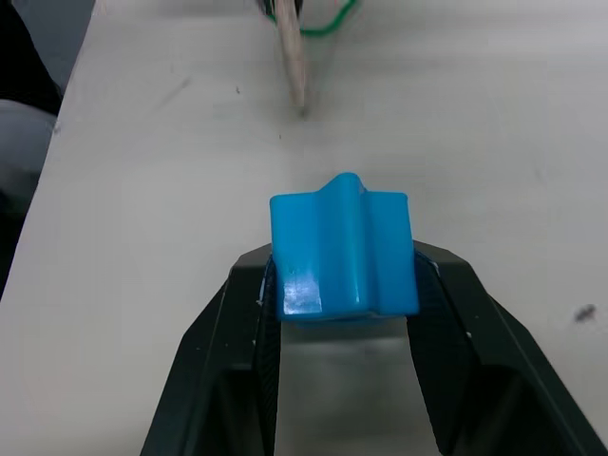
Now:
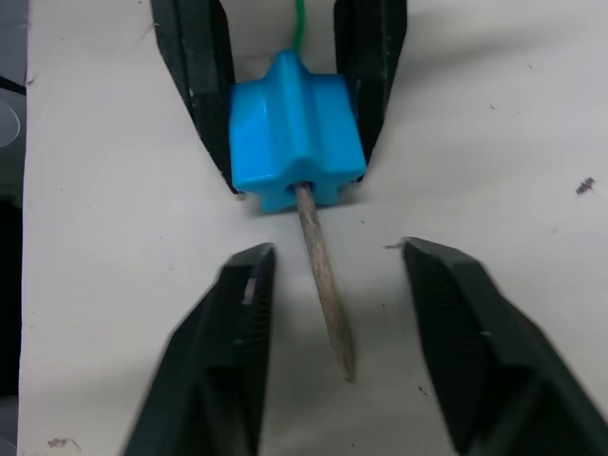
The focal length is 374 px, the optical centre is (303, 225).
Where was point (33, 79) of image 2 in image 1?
[60, 127]
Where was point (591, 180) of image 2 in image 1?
[592, 308]
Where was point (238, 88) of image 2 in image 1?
moved
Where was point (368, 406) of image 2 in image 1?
out of view
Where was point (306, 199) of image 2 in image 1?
moved
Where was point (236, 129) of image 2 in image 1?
moved
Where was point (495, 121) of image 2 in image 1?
[496, 228]
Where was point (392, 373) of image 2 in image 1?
out of view
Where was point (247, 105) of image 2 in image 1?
moved
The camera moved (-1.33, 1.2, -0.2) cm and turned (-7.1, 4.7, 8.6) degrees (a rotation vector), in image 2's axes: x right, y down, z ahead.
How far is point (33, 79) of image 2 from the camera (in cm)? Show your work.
In image 1: (60, 127)
Lens distortion: small
With the camera's turn undone = (60, 127) rotated by (7.1, -4.7, -8.6) degrees = (-14, 112)
Shift in x = -14 - 33 = -47 px
Pixels from centre = -14 - 303 = -317 px
Depth = (focal length × move right - pixels from centre × move ahead) / shift = (374 × (-1.33) - (-317) × (-0.2)) / (-47) = (-497.42 - 63.4) / (-47) = -560.82 / (-47) = 11.9 cm
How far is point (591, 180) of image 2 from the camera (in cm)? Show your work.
In image 1: (592, 308)
Lens distortion: too large to triangulate
Depth by eye ≈ 11.0 cm
